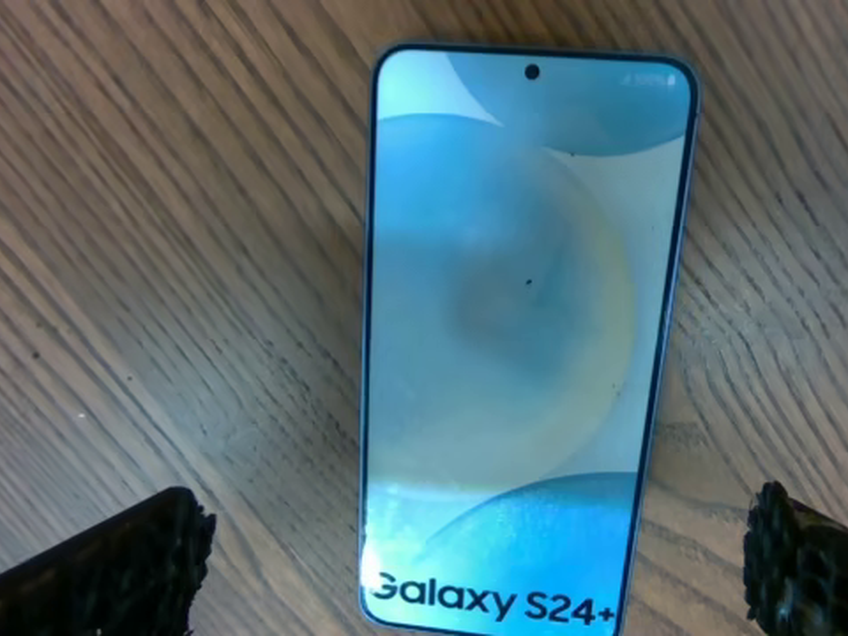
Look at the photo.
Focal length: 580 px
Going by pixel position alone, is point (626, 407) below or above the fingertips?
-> Above.
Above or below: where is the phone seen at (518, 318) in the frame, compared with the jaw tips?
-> Above.
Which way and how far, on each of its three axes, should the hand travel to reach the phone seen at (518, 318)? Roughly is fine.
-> Right: 0 inches, up: 0 inches and forward: 2 inches.
